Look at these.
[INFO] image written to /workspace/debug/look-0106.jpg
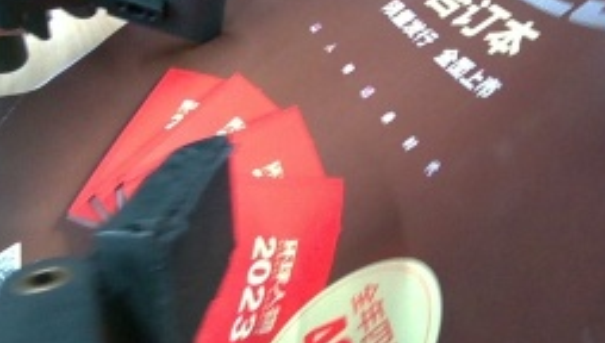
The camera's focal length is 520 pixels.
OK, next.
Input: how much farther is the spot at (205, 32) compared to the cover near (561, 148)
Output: 0.080 m.
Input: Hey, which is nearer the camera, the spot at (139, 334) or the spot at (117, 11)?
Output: The spot at (139, 334).
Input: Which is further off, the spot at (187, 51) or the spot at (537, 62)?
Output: The spot at (187, 51).
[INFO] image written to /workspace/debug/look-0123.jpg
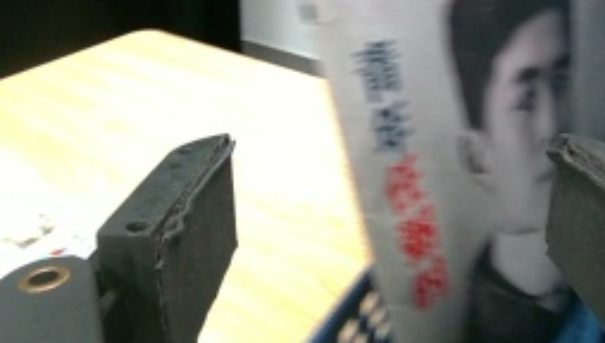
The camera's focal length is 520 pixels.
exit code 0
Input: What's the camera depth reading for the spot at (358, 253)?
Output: 0.339 m.
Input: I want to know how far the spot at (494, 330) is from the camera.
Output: 0.213 m.
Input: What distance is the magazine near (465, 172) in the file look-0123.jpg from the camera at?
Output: 0.191 m.
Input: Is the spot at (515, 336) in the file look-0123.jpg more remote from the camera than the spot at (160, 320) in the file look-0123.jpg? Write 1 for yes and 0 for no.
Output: 1
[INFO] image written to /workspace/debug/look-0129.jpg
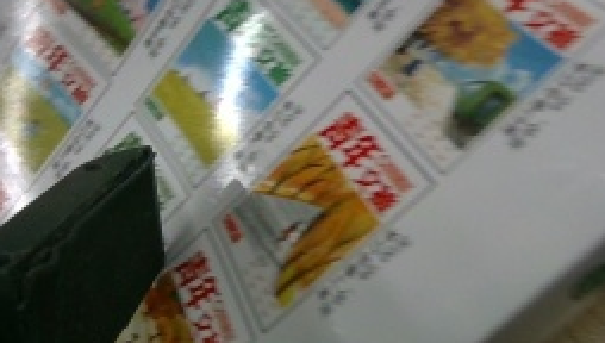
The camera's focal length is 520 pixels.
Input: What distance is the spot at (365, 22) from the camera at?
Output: 0.089 m.
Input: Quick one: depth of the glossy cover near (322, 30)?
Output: 0.094 m.
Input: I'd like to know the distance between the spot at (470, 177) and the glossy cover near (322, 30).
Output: 0.041 m.
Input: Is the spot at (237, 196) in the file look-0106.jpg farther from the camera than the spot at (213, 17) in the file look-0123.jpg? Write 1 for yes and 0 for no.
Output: 0
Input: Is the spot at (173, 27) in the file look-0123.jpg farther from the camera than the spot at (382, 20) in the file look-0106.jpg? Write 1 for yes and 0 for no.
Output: 1
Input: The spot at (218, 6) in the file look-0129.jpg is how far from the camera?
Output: 0.113 m.
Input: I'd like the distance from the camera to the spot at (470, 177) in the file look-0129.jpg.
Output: 0.069 m.
